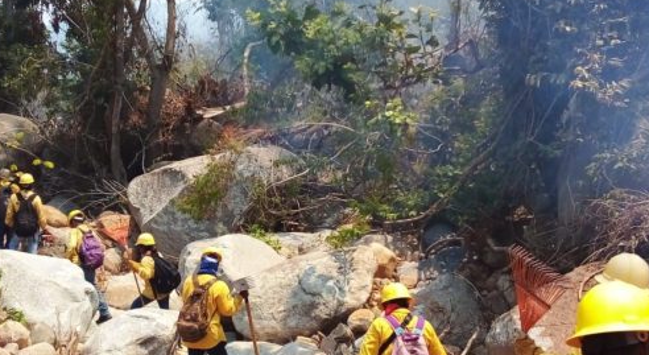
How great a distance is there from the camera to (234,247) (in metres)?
10.0

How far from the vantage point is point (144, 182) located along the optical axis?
13236mm

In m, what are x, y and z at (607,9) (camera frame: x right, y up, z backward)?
(2.76, 1.63, -8.55)

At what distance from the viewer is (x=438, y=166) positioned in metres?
10.3

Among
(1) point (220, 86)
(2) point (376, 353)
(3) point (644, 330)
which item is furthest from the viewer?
(1) point (220, 86)

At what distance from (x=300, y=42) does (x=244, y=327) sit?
4.11m

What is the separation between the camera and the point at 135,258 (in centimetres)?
1176

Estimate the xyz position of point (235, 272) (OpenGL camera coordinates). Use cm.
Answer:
(-101, -107, -967)

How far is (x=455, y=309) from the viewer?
28.1ft

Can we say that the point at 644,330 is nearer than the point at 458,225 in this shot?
Yes

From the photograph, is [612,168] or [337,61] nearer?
[612,168]

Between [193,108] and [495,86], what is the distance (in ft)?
24.7

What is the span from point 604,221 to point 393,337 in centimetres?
347

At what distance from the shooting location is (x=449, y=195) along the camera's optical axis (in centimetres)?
969

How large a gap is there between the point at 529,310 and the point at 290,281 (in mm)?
3415

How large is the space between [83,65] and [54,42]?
7.61 feet

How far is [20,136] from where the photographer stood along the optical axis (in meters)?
7.44

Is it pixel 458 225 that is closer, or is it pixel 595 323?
pixel 595 323

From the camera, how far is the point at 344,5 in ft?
37.1

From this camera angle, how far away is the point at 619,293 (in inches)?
93.5

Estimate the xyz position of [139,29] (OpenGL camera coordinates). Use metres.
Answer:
(-3.29, 2.62, -15.20)

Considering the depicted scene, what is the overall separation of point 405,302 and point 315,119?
27.0ft

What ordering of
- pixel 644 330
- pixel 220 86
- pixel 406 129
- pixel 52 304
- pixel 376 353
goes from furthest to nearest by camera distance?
pixel 220 86 > pixel 406 129 > pixel 52 304 > pixel 376 353 > pixel 644 330
